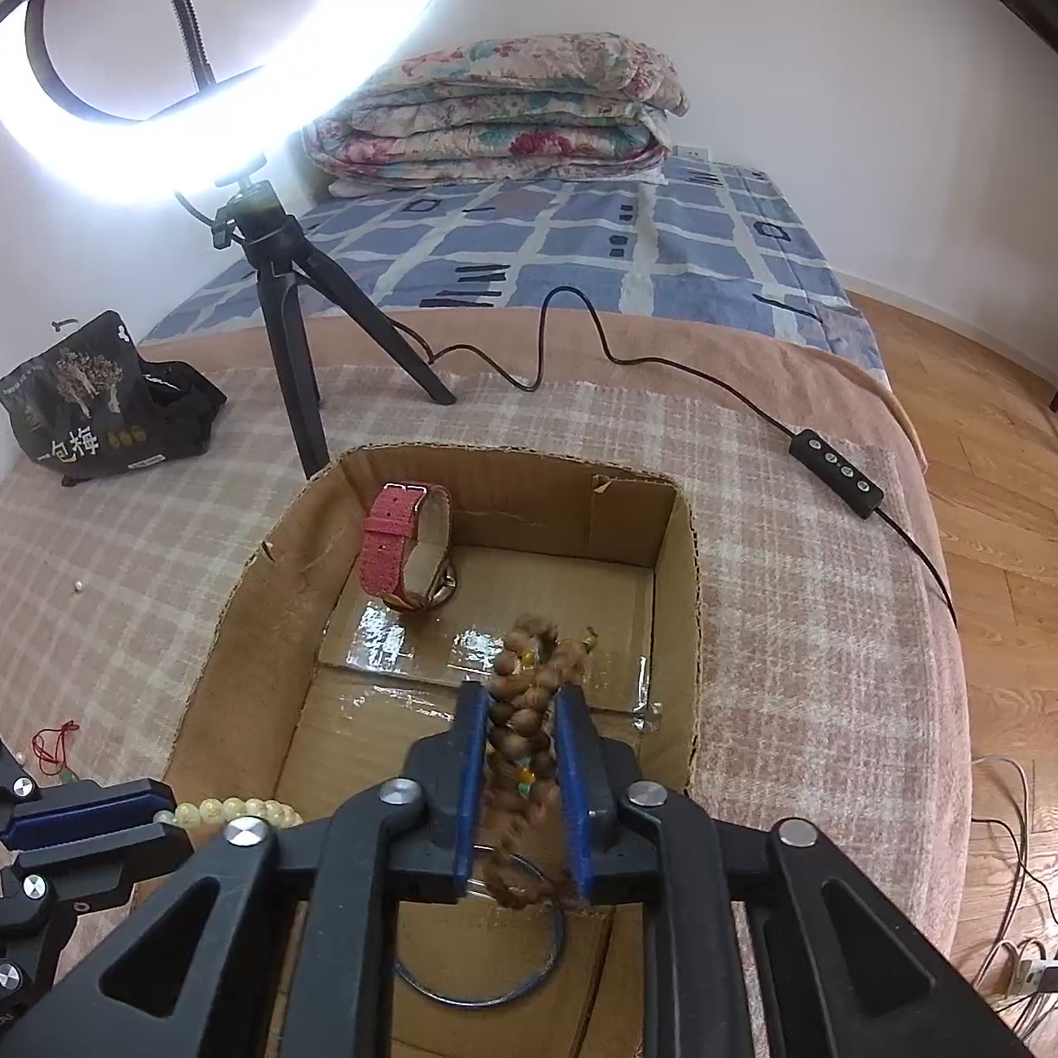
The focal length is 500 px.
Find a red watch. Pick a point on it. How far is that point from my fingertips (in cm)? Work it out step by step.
Where the fingertips would meet: at (515, 703), depth ~ 12.9 cm
Red watch: at (403, 554), depth ~ 19.5 cm
Forward = object depth - fingertip depth = 19.5 - 12.9 = 6.6 cm
Right of the fingertips ~ -4.4 cm
Down from the fingertips ~ -4.1 cm
Total distance = sqrt(forward**2 + right**2 + down**2) = sqrt(6.6**2 + (-4.4)**2 + (-4.1)**2) = 8.9 cm
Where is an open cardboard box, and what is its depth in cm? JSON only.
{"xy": [679, 570], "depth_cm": 18.6}
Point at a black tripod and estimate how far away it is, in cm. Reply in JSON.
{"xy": [289, 326], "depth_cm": 21.8}
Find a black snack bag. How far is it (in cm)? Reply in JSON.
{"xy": [102, 408], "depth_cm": 29.2}
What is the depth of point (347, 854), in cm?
6.2
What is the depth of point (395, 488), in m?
0.208
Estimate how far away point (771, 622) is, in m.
0.219
